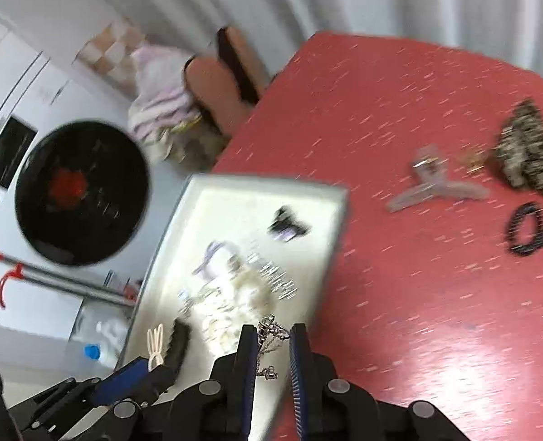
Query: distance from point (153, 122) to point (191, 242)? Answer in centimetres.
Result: approximately 44.1 centimetres
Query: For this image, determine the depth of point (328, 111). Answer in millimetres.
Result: approximately 354 millimetres
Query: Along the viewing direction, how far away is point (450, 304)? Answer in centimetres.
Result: approximately 20.1 centimetres
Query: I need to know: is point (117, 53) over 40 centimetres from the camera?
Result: yes
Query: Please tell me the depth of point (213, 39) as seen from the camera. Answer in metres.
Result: approximately 0.732 metres
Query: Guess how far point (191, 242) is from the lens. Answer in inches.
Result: approximately 13.7 inches
